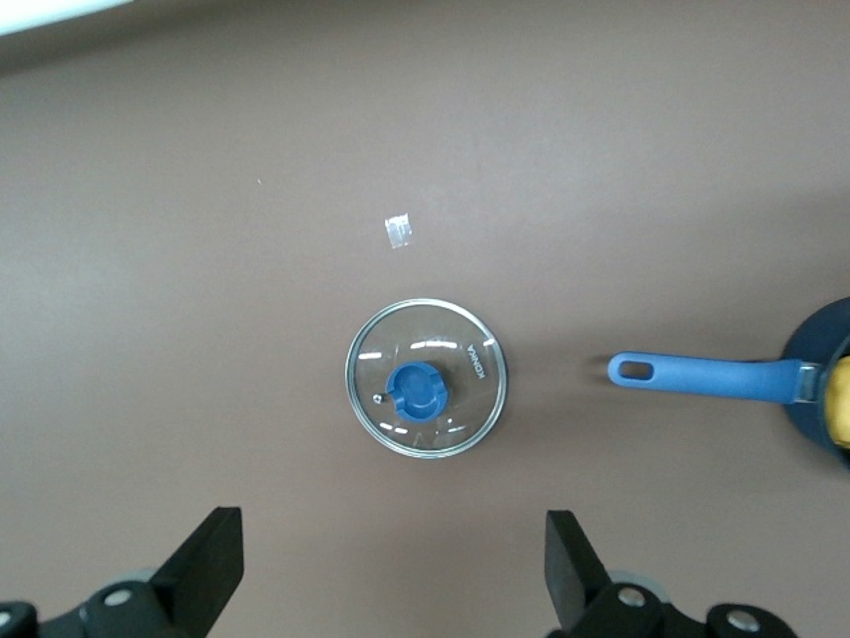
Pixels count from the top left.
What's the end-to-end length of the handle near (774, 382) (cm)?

16.3 centimeters

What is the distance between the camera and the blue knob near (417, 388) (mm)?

498 millimeters

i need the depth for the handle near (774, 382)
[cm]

41.4 centimeters

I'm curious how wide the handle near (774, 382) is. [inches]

1.1 inches

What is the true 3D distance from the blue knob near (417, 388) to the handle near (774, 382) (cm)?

30.4 centimeters

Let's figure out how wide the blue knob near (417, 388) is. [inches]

2.0 inches

